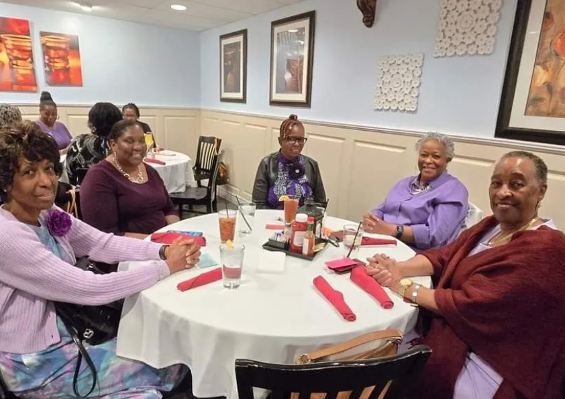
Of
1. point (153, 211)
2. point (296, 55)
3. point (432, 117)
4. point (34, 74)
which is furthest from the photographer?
point (34, 74)

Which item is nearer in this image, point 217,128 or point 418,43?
point 418,43

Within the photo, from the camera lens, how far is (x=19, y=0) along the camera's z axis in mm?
4316

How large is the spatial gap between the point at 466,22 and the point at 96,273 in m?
2.71

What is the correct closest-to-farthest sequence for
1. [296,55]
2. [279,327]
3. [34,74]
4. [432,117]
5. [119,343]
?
[279,327] < [119,343] < [432,117] < [296,55] < [34,74]

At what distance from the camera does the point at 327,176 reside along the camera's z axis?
382 cm

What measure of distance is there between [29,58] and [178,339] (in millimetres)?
5131

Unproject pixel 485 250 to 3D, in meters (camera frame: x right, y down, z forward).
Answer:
(0.73, 0.18, 1.32)

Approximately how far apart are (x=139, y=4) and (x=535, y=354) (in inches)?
190

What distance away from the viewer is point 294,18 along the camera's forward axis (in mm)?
3910

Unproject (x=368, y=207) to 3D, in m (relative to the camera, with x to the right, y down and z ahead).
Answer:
(0.80, 0.08, 3.41)

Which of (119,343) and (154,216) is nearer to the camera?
(119,343)

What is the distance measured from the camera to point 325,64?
3658 millimetres

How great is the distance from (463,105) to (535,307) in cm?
189

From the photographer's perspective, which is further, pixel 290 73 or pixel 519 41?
pixel 290 73

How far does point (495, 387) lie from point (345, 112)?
2.78m

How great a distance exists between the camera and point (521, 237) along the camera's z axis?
120cm

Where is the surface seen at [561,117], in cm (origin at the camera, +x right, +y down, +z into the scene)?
(164, -49, 215)

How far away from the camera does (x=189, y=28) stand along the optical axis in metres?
5.59

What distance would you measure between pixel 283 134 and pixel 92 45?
406 cm

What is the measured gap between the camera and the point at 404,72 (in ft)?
9.66

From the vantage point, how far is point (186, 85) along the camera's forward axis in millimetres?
5984

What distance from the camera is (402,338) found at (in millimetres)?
1190
